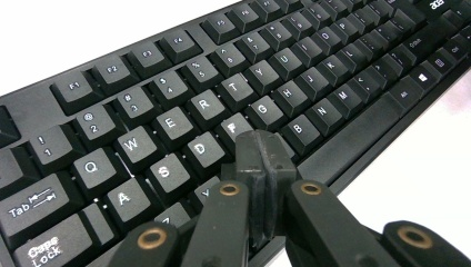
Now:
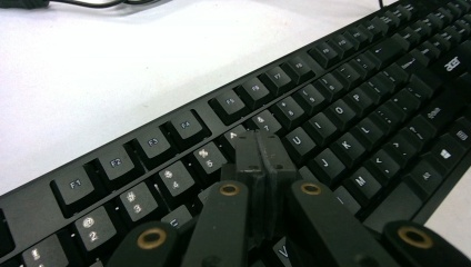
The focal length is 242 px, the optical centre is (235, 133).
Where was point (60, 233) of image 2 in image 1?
[62, 126]
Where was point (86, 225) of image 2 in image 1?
[86, 119]
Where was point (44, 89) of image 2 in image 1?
[36, 15]
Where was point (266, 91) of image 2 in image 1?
[255, 16]
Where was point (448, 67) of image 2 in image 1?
[432, 5]
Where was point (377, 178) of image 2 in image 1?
[358, 94]
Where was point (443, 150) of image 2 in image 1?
[421, 74]
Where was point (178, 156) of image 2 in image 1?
[171, 68]
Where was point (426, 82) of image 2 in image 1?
[409, 17]
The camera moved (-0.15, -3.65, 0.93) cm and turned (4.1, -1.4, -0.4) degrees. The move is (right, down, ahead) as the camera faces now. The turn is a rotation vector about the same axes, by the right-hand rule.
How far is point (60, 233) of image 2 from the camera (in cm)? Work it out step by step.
Match in image 1: (62, 126)
Lens distortion: small
With the camera's turn undone = (62, 126) rotated by (-4.1, 1.4, 0.4) degrees = (71, 142)
Parallax in y = 142 - 233 = -91 px
Pixels from centre = 142 - 133 = 9 px
Depth = (focal length · move down - pixels from centre · move ahead) / parallax = (242 · (-3.65) - 9 · 0.93) / (-91) = (-883.3 - 8.37) / (-91) = -891.67 / (-91) = 9.8 cm
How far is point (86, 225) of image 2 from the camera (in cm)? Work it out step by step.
Match in image 1: (86, 119)
Lens distortion: small
With the camera's turn undone = (86, 119) rotated by (-4.1, 1.4, 0.4) degrees = (94, 135)
Parallax in y = 135 - 225 = -90 px
Pixels from centre = 135 - 133 = 2 px
Depth = (focal length · move down - pixels from centre · move ahead) / parallax = (242 · (-3.65) - 2 · 0.93) / (-90) = (-883.3 - 1.86) / (-90) = -885.16 / (-90) = 9.8 cm
